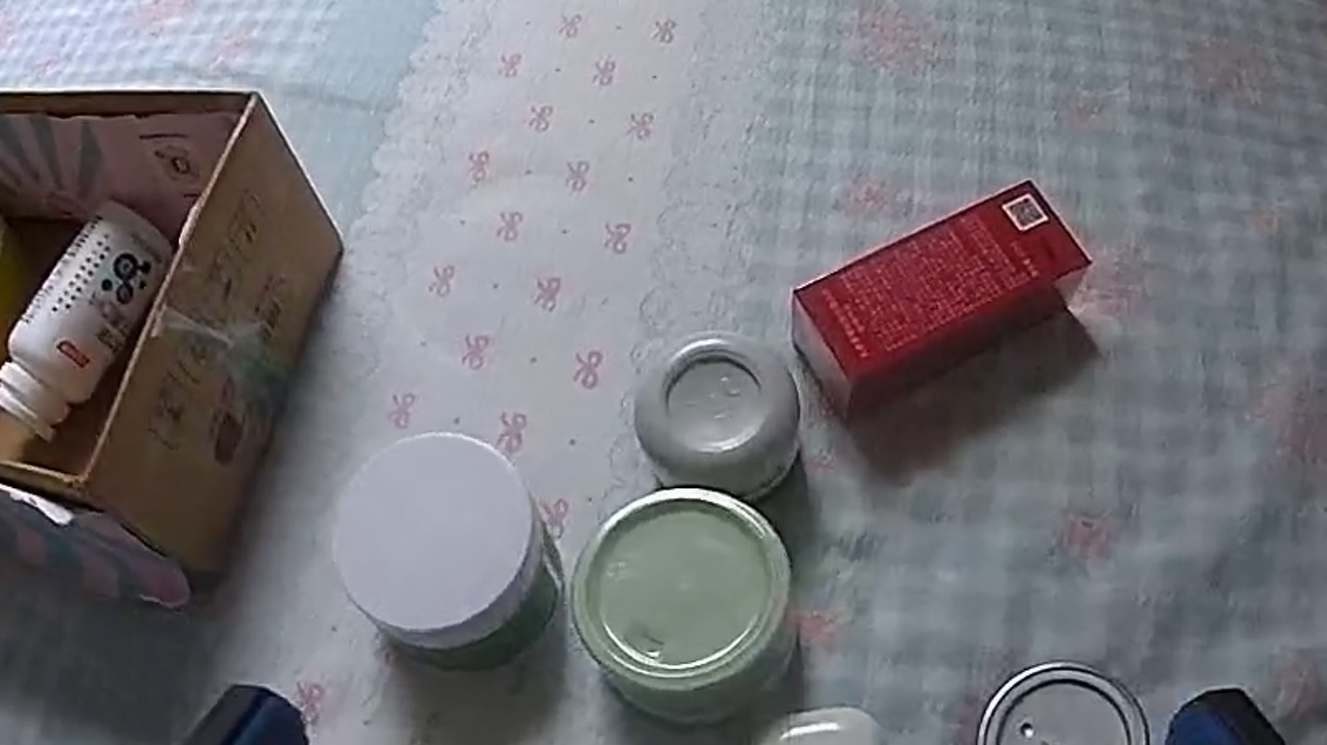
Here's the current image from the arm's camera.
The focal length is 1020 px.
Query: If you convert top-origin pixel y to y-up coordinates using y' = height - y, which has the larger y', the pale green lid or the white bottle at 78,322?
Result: the white bottle
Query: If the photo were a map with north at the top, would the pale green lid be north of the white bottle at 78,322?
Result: no
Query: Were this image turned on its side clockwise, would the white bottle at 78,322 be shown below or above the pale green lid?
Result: above
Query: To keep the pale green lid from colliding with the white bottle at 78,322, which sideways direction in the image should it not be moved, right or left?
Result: left
